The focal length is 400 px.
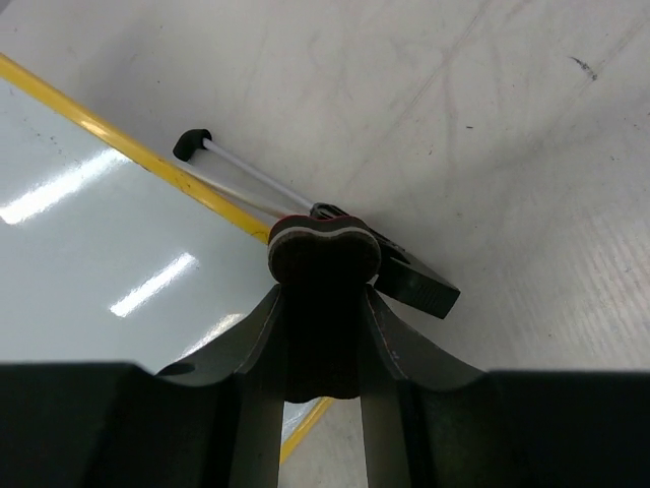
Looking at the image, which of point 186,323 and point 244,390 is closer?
point 244,390

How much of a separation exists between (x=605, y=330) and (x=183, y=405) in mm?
157

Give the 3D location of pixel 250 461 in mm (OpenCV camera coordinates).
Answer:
(-14, 39, 73)

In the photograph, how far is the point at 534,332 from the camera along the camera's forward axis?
0.155 metres

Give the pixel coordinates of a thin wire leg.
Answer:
(254, 175)

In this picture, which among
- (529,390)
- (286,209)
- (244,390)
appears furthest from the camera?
(286,209)

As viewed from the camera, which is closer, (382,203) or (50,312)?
(50,312)

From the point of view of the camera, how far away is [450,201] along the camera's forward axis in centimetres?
17.2

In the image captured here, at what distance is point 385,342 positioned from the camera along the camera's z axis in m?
0.092

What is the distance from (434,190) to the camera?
175mm

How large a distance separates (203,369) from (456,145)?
14.3 cm

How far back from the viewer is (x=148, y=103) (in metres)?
0.273

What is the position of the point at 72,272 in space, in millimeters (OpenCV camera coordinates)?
(-94, 9, 146)

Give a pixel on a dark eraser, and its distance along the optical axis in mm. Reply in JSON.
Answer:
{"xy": [323, 248], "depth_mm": 138}

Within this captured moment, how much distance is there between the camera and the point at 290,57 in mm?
222

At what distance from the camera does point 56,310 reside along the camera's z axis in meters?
0.150

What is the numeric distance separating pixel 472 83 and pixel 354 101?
0.184ft

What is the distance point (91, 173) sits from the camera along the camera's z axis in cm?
13.6

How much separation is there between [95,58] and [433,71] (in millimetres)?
267
